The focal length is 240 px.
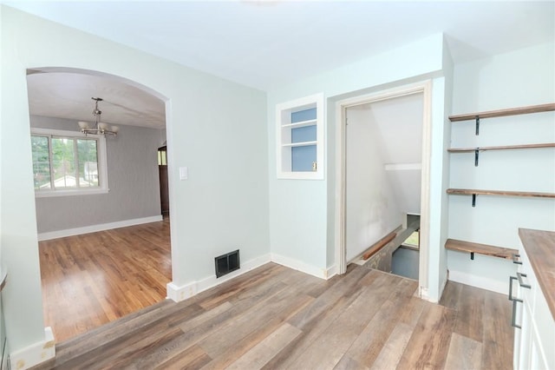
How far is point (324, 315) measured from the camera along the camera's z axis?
2.07 meters

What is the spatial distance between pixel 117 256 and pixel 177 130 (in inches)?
103

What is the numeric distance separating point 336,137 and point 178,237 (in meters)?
2.04

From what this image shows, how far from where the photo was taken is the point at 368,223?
3.87 metres

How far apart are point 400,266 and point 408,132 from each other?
3.41 m

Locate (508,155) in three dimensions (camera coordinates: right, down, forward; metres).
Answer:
(2.21, -0.28, 2.26)

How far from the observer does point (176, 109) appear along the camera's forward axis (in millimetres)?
2299

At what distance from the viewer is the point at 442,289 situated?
2400mm

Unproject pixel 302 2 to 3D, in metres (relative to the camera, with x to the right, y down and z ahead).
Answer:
(0.16, -1.16, 1.50)

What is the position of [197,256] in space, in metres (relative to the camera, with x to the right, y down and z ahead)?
(-0.85, 0.76, 2.50)

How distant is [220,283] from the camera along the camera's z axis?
2.68 meters

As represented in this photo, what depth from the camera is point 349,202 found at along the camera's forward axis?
334cm

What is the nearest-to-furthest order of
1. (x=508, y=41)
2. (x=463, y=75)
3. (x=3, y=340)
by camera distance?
(x=3, y=340) < (x=508, y=41) < (x=463, y=75)

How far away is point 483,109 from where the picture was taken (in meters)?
2.36

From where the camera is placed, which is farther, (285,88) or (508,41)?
(285,88)

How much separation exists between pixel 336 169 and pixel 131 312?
2548 millimetres

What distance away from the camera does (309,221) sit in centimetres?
289

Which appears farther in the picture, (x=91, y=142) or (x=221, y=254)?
(x=91, y=142)

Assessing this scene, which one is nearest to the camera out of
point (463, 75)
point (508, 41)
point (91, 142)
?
point (508, 41)

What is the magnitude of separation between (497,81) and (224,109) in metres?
2.77

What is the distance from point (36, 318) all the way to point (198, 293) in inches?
47.5

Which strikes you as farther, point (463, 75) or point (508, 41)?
point (463, 75)

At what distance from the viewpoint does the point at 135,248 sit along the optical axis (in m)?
4.02
